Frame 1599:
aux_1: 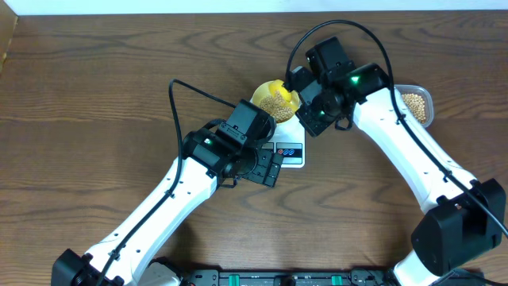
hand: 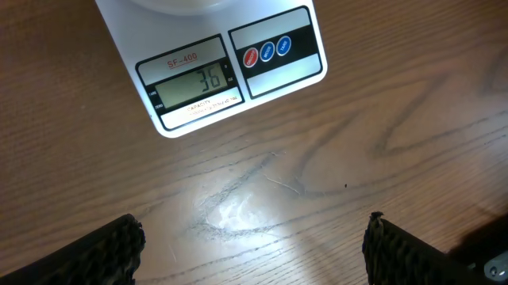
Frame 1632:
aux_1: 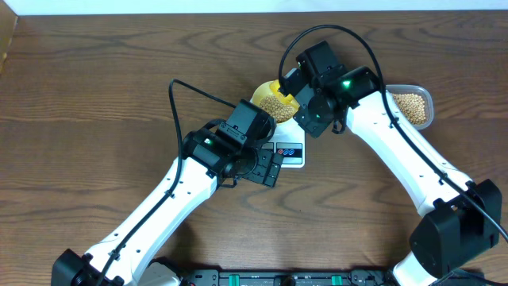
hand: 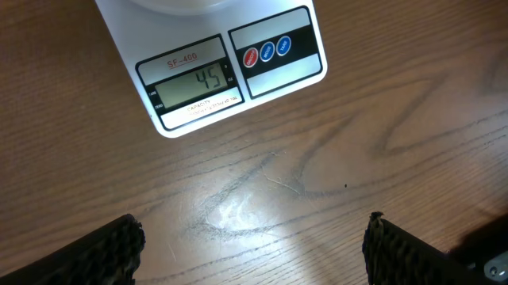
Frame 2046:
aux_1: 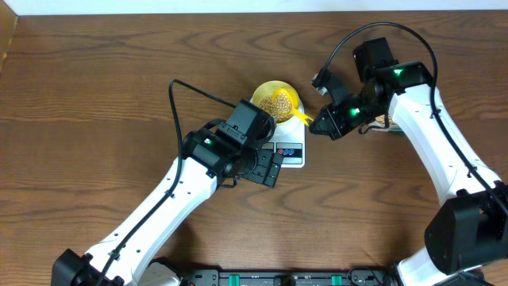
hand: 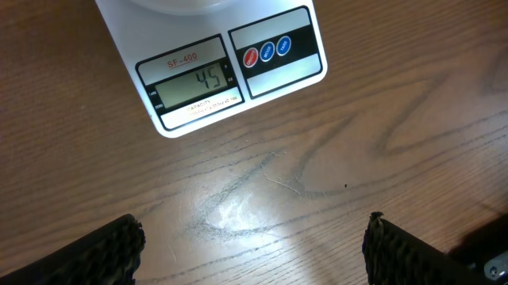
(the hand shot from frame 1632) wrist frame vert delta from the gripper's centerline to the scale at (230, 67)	Up: 3.7 centimetres.
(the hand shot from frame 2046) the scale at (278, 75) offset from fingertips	Right: 1.9 centimetres, then up: 2.9 centimetres, then forward: 14.3 centimetres.
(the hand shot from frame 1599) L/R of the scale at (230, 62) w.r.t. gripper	Left.
